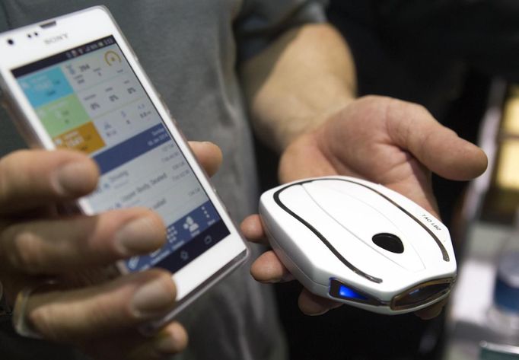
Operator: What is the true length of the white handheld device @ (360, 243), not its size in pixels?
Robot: 91 mm.
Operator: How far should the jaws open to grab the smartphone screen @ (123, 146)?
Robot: 48 mm.
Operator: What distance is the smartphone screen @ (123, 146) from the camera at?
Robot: 335 mm.
